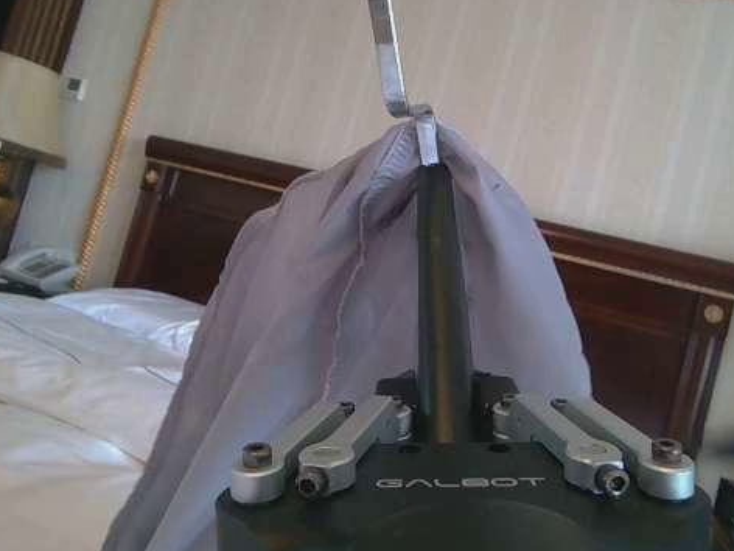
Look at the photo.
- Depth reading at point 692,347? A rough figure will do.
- 1.6 m
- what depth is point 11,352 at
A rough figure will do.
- 1.1 m
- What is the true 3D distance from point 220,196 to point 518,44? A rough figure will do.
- 1.1 m
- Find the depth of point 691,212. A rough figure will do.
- 1.6 m
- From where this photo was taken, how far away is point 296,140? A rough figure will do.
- 2.1 m
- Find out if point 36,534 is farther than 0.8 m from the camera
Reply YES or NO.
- NO
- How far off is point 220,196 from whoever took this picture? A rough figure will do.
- 2.1 m
